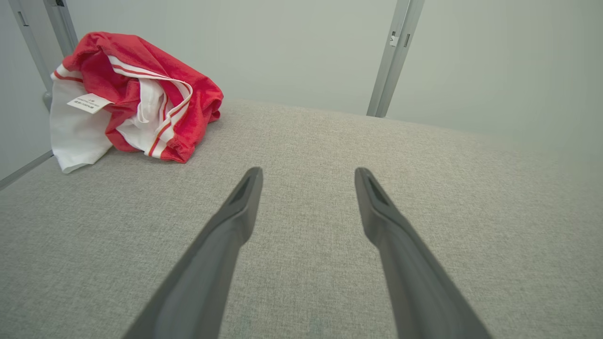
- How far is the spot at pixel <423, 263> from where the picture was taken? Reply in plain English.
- About 6.4cm.
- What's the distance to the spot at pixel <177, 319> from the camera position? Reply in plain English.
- I'd say 5.1cm.
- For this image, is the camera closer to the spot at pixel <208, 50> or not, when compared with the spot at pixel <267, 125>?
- Nope
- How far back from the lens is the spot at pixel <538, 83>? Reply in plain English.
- Around 69.0cm.
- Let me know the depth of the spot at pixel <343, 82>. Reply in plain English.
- The spot at pixel <343, 82> sits about 73.3cm away.
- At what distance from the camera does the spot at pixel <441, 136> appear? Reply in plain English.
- Roughly 40.7cm.
